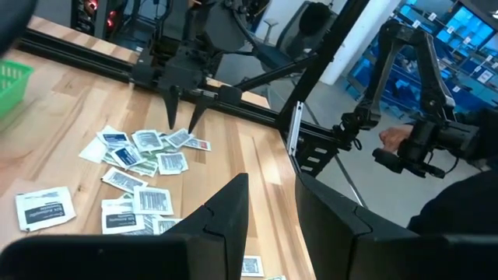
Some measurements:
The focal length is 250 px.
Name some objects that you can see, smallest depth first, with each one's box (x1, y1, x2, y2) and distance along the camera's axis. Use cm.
white packet: [16, 187, 75, 232]; 30.9 cm
white packet: [102, 206, 145, 234]; 34.3 cm
white packet: [122, 215, 162, 236]; 36.1 cm
white packet: [101, 198, 133, 211]; 36.2 cm
white packet: [153, 217, 182, 235]; 36.3 cm
white packet: [241, 256, 264, 277]; 38.1 cm
white packet: [134, 187, 174, 215]; 38.3 cm
white packet: [101, 167, 148, 194]; 39.2 cm
white packet: [79, 137, 107, 163]; 41.3 cm
white packet: [110, 145, 146, 169]; 43.4 cm
white packet: [156, 152, 188, 175]; 46.7 cm
white packet: [132, 130, 163, 152]; 47.9 cm
black office chair: [256, 1, 337, 72]; 254.3 cm

